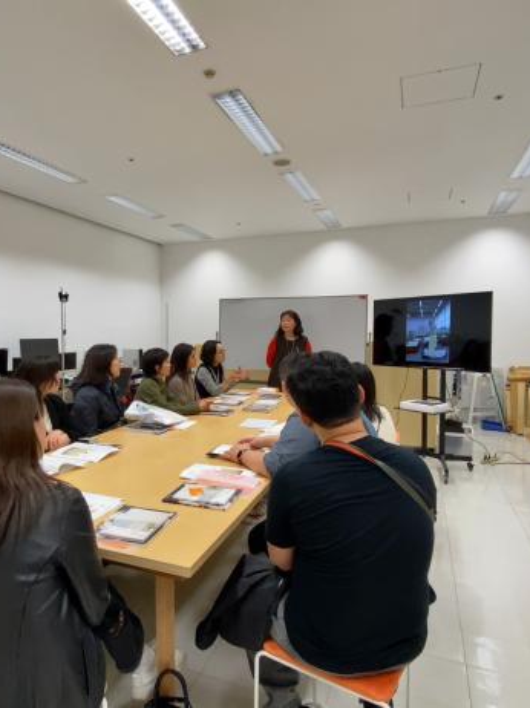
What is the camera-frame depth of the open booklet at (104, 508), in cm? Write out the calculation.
Edge pixels: (86, 503), (123, 503)
Physical size across the view ≈ 13.2 cm
Size in the image = 123 − 86 = 37 px
Focal length ≈ 460 px
Distance = focal length × physical size ÷ size in the image = 460 × 13.2 ÷ 37 = 164.1 cm
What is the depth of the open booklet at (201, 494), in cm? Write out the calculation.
Edge pixels: (169, 493), (234, 500)
Physical size across the view ≈ 24.7 cm
Size in the image = √((234 − 169)² + (500 − 493)²) = 65 px
Distance = focal length × physical size ÷ size in the image = 460 × 24.7 ÷ 65 = 174.8 cm
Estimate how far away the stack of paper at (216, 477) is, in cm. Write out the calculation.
Edge pixels: (181, 472), (263, 484)
Physical size across the view ≈ 35.9 cm
Size in the image = √((263 − 181)² + (484 − 472)²) = 83 px
Distance = focal length × physical size ÷ size in the image = 460 × 35.9 ÷ 83 = 199.0 cm
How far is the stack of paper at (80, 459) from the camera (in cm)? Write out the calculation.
Edge pixels: (43, 469), (116, 446)
Physical size across the view ≈ 38.1 cm
Size in the image = √((116 − 43)² + (469 − 446)²) = 77 px
Distance = focal length × physical size ÷ size in the image = 460 × 38.1 ÷ 77 = 227.6 cm
